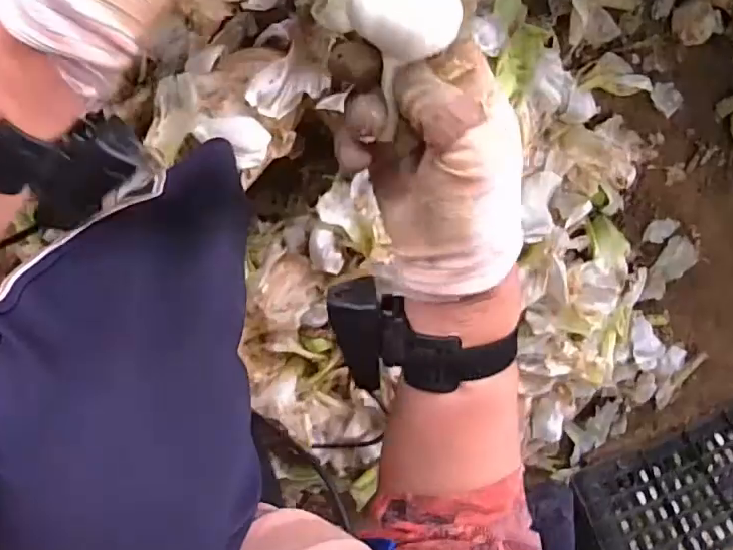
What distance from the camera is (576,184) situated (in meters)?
0.576

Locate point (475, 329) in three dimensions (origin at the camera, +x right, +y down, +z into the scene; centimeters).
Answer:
(6.0, 3.1, 33.5)

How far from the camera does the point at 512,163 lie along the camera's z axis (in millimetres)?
307

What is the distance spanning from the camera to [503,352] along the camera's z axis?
0.345m

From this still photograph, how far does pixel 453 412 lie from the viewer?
1.148ft

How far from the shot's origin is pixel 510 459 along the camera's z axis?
362mm

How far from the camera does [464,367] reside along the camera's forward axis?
13.52 inches

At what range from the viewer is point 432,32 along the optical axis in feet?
0.897

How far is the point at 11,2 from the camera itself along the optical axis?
8.42 inches

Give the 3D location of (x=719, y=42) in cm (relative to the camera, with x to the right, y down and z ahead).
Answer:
(38.2, -21.7, 53.8)

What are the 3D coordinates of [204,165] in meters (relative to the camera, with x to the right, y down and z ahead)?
(-0.117, -0.079, 0.432)

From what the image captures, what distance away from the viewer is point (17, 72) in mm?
228

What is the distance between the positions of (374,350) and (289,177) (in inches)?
10.13
